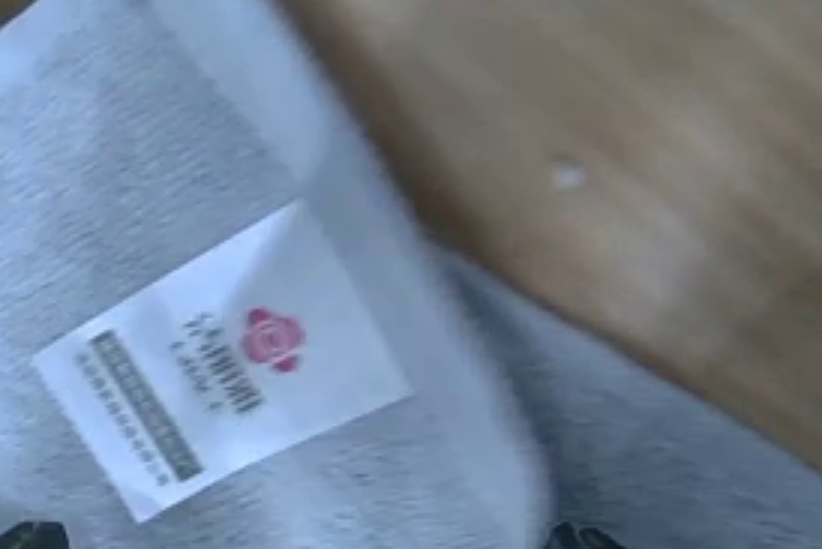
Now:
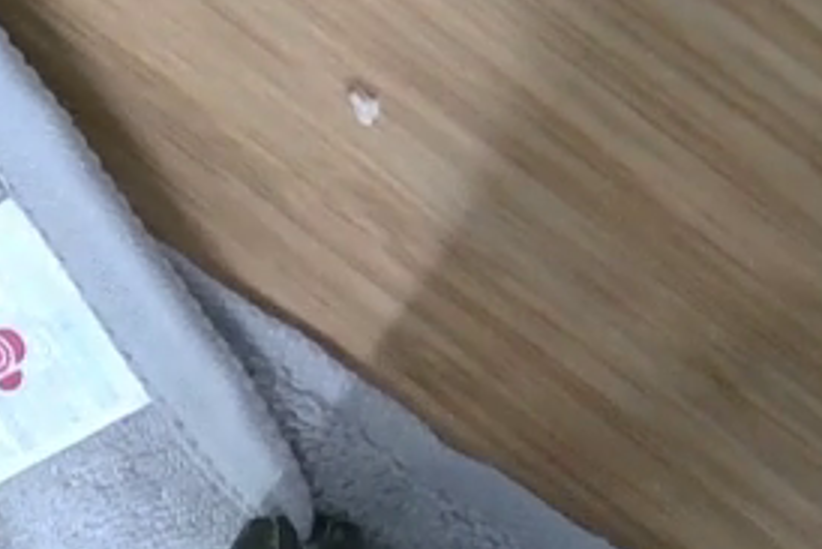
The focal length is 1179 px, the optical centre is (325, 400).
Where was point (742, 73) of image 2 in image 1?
out of view
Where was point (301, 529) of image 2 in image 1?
moved
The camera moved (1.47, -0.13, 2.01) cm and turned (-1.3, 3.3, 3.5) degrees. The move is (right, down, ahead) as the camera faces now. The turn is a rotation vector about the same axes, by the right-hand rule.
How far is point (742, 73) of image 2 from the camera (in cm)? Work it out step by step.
Match in image 1: out of view, so can't triangulate
Depth by eye ≈ 10.1 cm
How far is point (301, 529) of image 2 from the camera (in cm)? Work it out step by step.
Match in image 1: it moved, so can't triangulate
Depth by eye ≈ 13.9 cm
